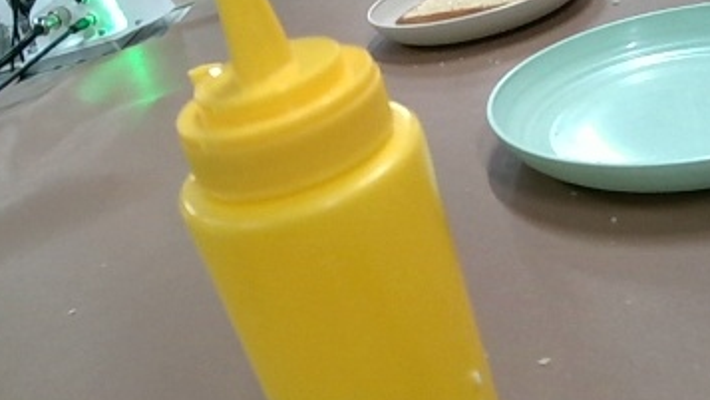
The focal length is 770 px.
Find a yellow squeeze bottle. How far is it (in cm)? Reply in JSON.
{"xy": [311, 207], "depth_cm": 12.4}
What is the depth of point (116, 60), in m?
0.965
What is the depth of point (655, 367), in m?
0.255
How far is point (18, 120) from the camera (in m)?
0.820
